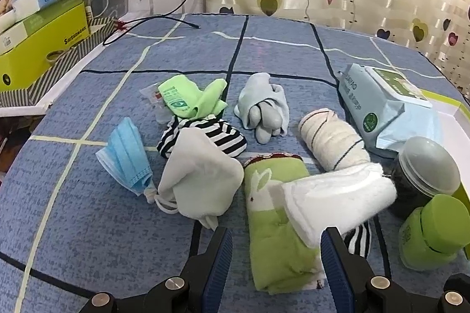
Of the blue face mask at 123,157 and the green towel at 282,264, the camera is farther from the blue face mask.
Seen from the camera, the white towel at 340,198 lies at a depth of 17.7cm.
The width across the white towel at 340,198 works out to 4.5cm.
